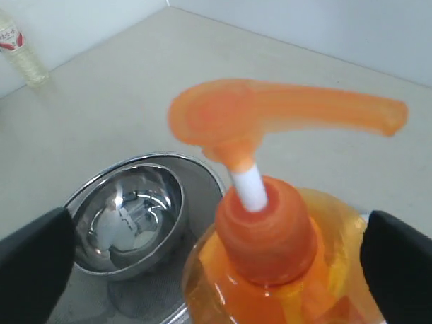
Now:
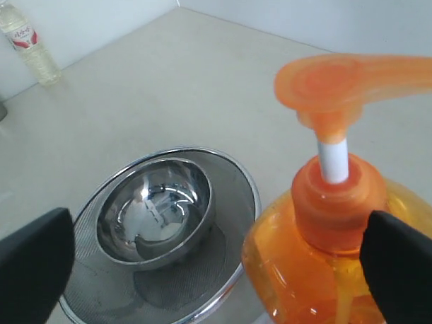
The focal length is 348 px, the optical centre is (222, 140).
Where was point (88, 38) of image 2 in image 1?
[75, 39]
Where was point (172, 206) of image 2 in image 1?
[146, 214]
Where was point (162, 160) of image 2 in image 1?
[135, 166]
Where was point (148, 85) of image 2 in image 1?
[134, 87]
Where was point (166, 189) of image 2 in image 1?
[140, 196]
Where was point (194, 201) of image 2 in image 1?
[168, 208]
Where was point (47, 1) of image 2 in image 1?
[33, 3]
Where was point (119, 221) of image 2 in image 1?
[91, 230]
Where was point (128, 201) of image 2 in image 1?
[100, 210]
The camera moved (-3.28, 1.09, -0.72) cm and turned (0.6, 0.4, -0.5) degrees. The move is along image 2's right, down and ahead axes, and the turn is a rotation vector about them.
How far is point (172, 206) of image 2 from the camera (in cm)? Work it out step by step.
In image 1: (146, 214)
Lens distortion: small
Without the rotation = (146, 214) rotated by (-0.6, -0.4, 0.5) degrees = (143, 217)
Parallax in x = 143 - 172 = -29 px
Pixels from centre = 143 - 222 = -79 px
Depth = (focal length * move right - pixels from centre * move ahead) / parallax = (348 * (-3.28) - (-79) * (-0.72)) / (-29) = (-1141.44 - 56.88) / (-29) = -1198.32 / (-29) = 41.3 cm
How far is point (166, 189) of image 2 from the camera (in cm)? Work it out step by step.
In image 1: (140, 196)
Lens distortion: small
Without the rotation = (140, 196) rotated by (-0.6, -0.4, 0.5) degrees = (137, 199)
Parallax in x = 137 - 166 = -29 px
Pixels from centre = 137 - 222 = -85 px
Depth = (focal length * move right - pixels from centre * move ahead) / parallax = (348 * (-3.28) - (-85) * (-0.72)) / (-29) = (-1141.44 - 61.2) / (-29) = -1202.64 / (-29) = 41.5 cm
